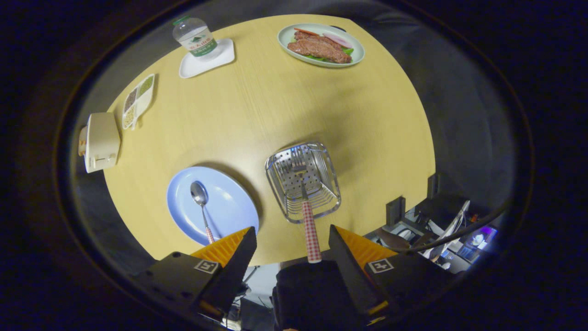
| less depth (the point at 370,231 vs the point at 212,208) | the point at 212,208 |
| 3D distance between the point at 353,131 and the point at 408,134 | 6.5 inches |
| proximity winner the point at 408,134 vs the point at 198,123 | the point at 198,123 |
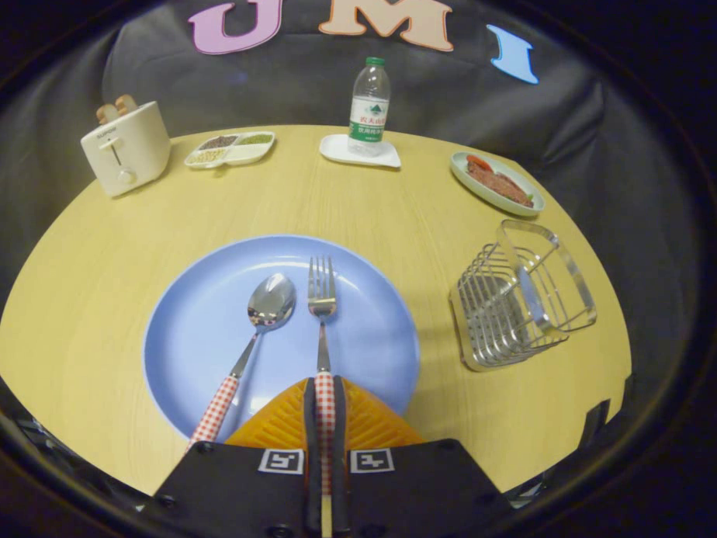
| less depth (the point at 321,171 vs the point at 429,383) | the point at 429,383 |
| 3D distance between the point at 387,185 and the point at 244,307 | 11.3 inches |
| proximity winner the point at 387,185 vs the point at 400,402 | the point at 400,402 |
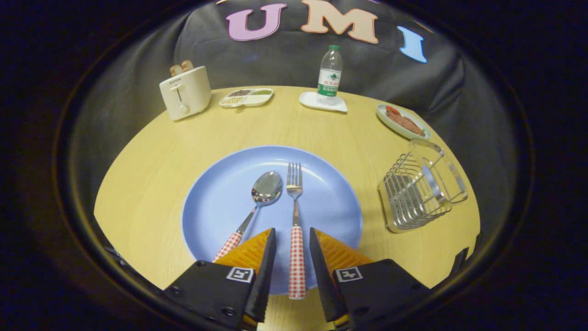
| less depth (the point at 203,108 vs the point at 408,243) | the point at 408,243 |
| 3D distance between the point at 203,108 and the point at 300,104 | 11.8 inches |
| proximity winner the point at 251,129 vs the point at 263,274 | the point at 263,274 |
